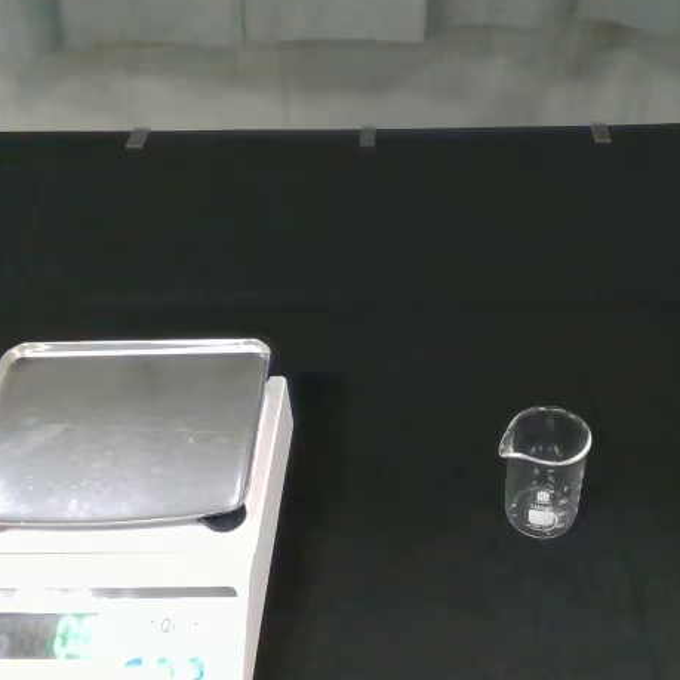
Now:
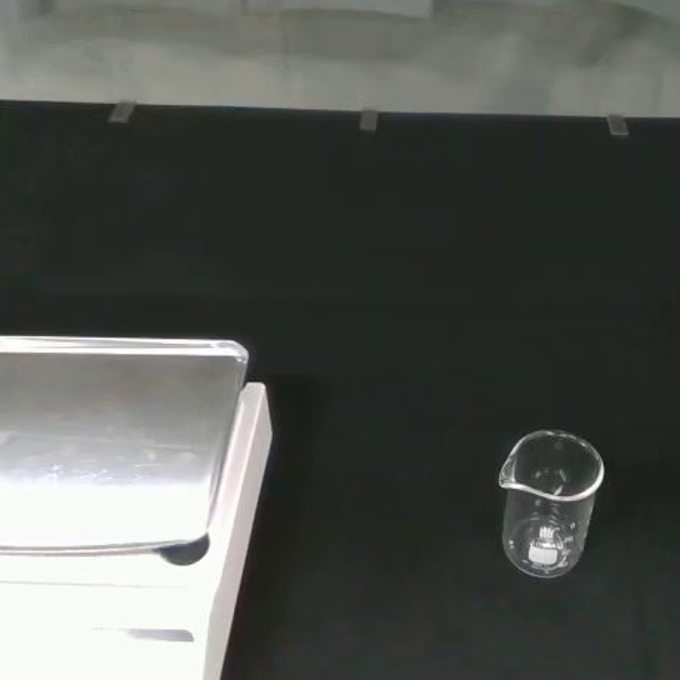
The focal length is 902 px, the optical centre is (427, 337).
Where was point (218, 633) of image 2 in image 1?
[257, 591]
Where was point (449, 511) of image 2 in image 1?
[457, 485]
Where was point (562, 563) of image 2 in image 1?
[558, 524]
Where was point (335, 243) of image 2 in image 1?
[343, 252]
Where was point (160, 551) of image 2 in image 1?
[203, 520]
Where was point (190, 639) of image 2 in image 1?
[234, 594]
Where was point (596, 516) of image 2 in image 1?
[588, 483]
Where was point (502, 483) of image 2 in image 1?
[502, 453]
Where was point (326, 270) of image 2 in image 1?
[336, 276]
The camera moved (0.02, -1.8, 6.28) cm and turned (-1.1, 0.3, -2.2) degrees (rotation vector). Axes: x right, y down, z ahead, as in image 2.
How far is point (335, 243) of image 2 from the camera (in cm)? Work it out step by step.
In image 1: (343, 252)
Lens distortion: small
Without the rotation = (343, 252) rotated by (1.1, -0.3, 2.2) degrees = (342, 231)
Shift in y = 231 - 243 = -12 px
Pixels from centre = 231 - 337 = -106 px
Depth = (focal length · move down - pixels from centre · move ahead) / shift = (902 · (-1.8) - (-106) · 6.28) / (-12) = (-1623.6 - (-665.68)) / (-12) = -957.92 / (-12) = 79.8 cm
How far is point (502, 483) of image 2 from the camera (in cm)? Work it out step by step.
In image 1: (502, 453)
Lens distortion: small
Without the rotation = (502, 453) rotated by (1.1, -0.3, 2.2) degrees = (493, 438)
Shift in y = 438 - 483 = -45 px
Pixels from centre = 438 - 337 = 101 px
Depth = (focal length · move down - pixels from centre · move ahead) / shift = (902 · (-1.8) - 101 · 6.28) / (-45) = (-1623.6 - 634.28) / (-45) = -2257.88 / (-45) = 50.2 cm
